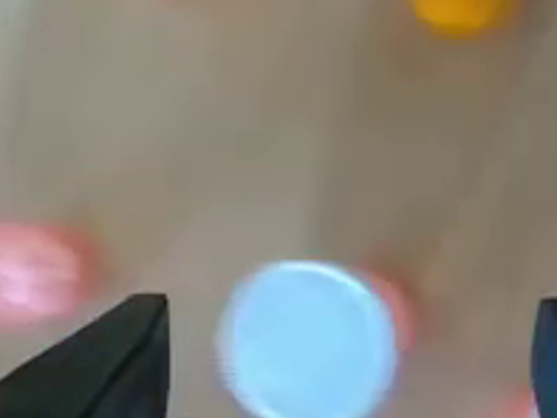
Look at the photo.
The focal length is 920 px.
Input: How far is the pink bottle @ 309,345 from me, looking through this camera? Tell me briefly.
Output: The distance between the lens and the pink bottle @ 309,345 is 14.6 centimeters.
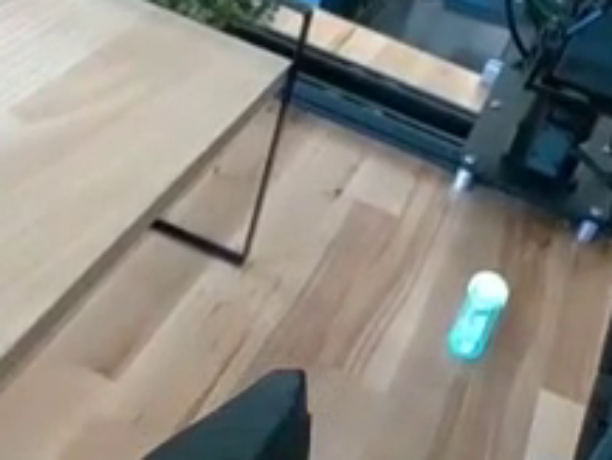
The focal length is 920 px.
Input: How far is the spot at 486,433 from me, looking through this camera? Tell me briefly.
Output: The distance between the lens and the spot at 486,433 is 52.2 centimeters.
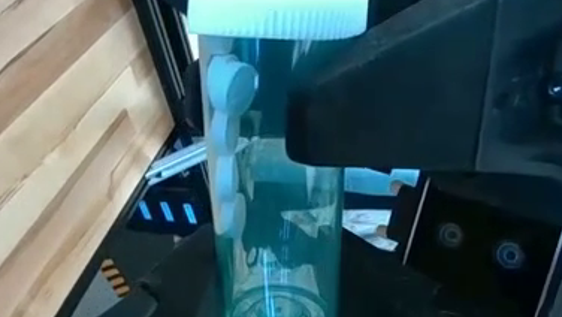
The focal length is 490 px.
Input: How far is the teal bottle @ 271,175 from me, looking through this camera? Tell me briefly.
Output: The distance between the lens and the teal bottle @ 271,175 is 8.8 centimeters.
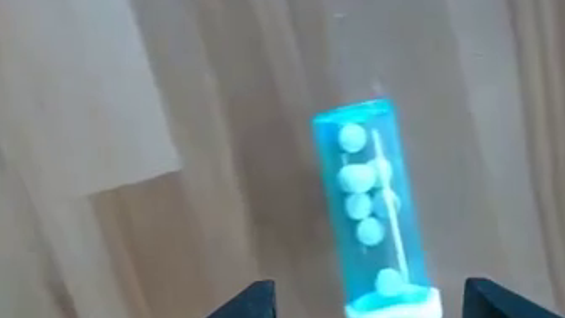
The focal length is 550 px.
Input: How far is the teal bottle @ 370,221 from me, looking through this camera? Tell me briefly.
Output: The distance between the lens and the teal bottle @ 370,221 is 16.4 centimeters.
